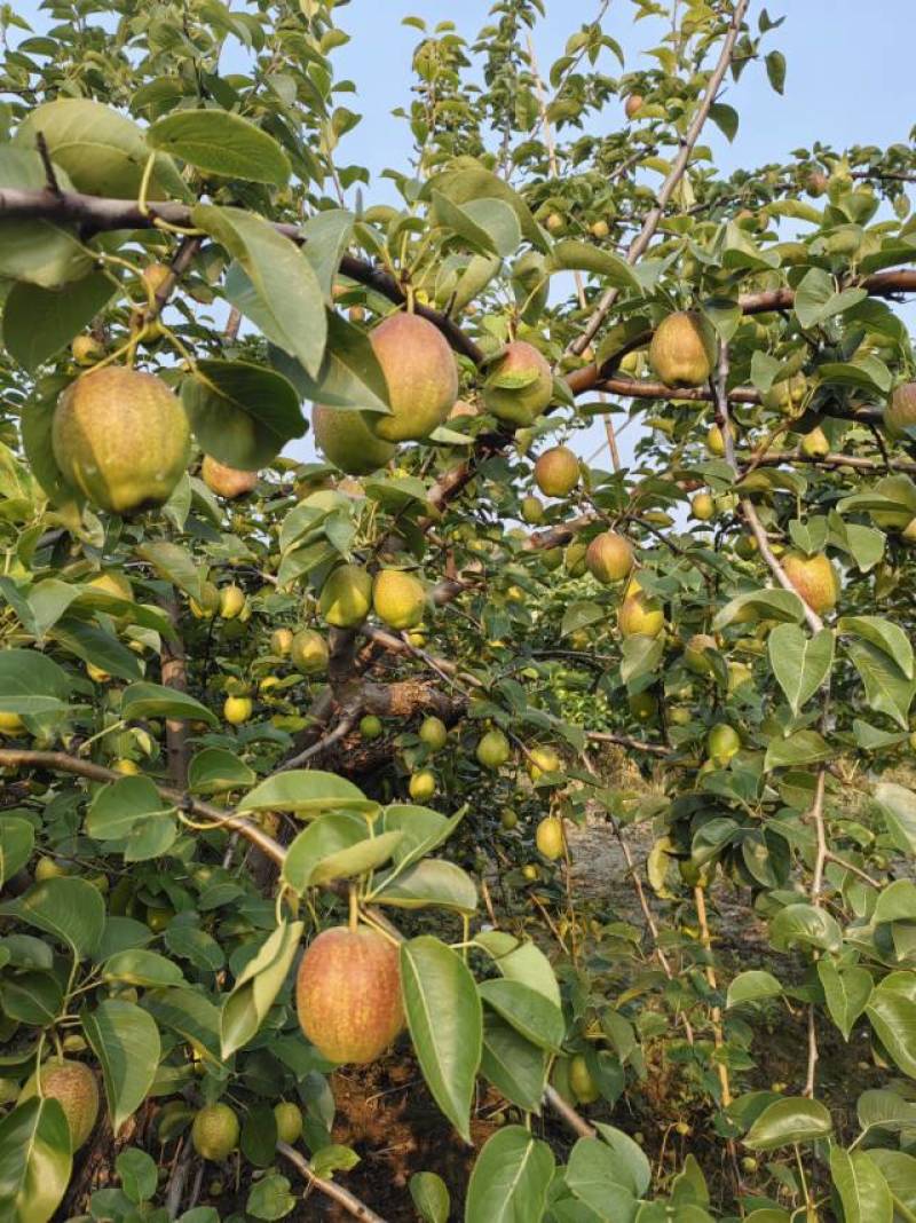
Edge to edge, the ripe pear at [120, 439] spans 71 mm.
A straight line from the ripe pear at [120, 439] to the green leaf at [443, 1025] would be 333 mm long.
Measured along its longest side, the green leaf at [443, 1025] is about 101 mm.
